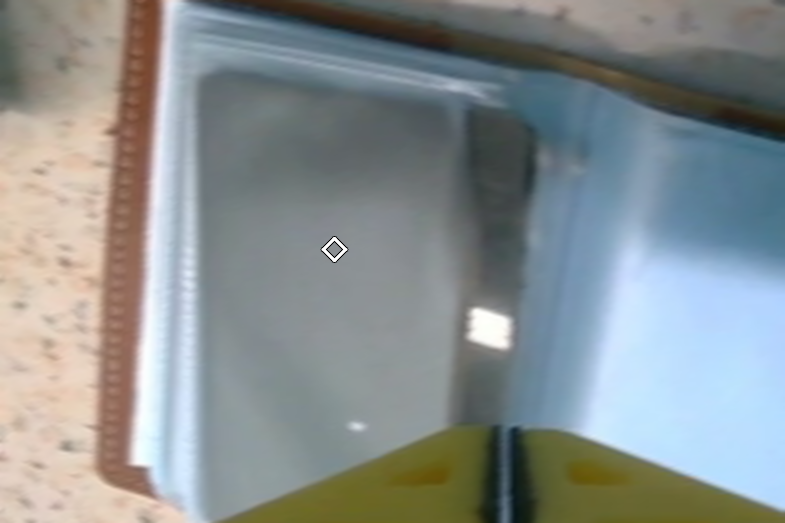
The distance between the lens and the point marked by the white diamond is 5 inches.
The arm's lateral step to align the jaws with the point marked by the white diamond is 1 inch to the left.
